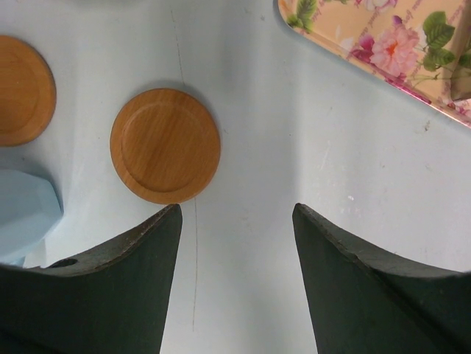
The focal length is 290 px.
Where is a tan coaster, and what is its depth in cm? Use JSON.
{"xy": [164, 143], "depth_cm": 22.3}
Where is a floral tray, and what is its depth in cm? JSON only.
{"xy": [413, 43], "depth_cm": 19.0}
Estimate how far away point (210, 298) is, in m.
0.24
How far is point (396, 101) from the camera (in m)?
0.20
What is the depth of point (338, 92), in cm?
20.4
